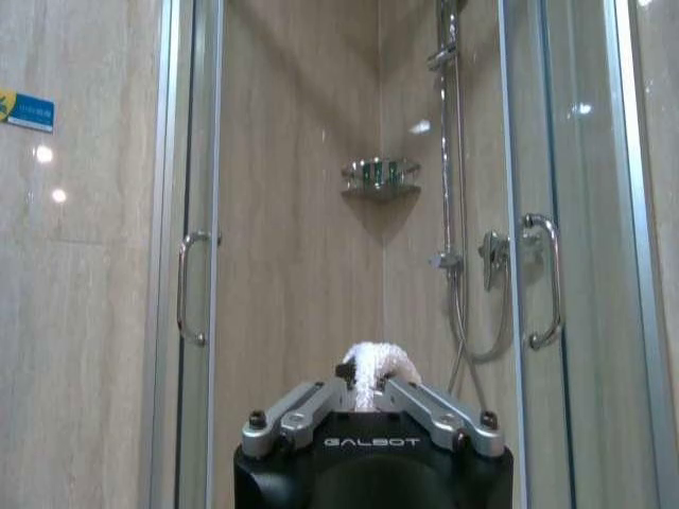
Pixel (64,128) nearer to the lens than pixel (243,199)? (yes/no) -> yes
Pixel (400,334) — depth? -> Depth: 131.7cm.
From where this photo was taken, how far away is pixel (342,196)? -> It's roughly 135.7cm from the lens.
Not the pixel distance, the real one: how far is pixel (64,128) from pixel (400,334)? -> I get 114.0cm.
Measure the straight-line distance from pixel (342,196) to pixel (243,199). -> My estimate is 40.0cm.
